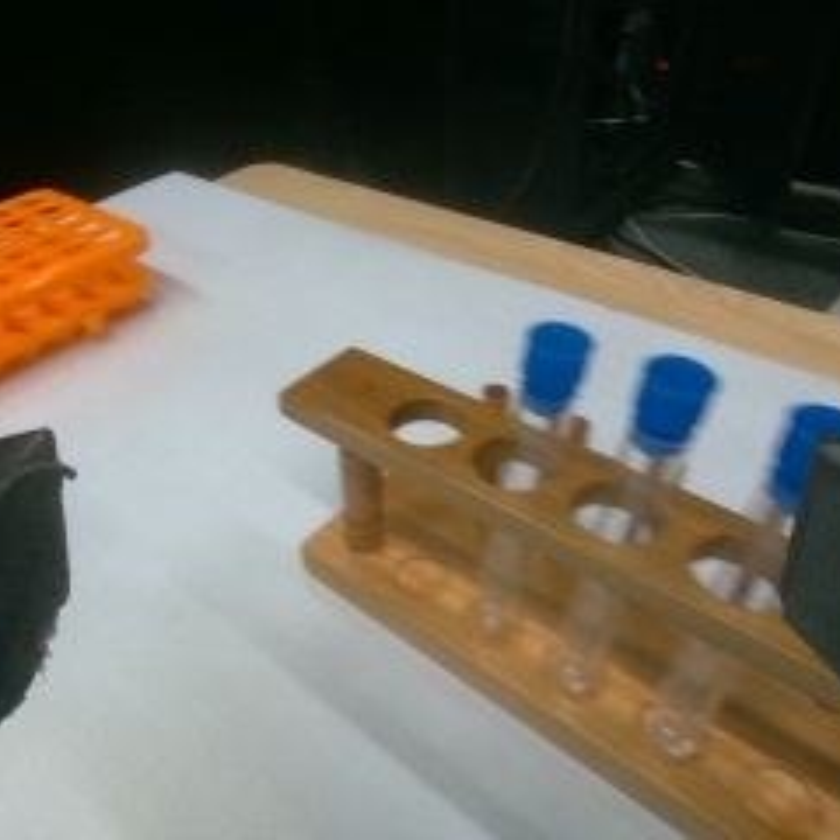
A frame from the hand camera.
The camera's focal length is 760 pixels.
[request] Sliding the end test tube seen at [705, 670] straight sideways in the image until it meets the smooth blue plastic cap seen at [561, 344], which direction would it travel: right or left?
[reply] Left
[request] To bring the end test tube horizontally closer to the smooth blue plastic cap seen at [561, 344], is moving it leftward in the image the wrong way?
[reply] No
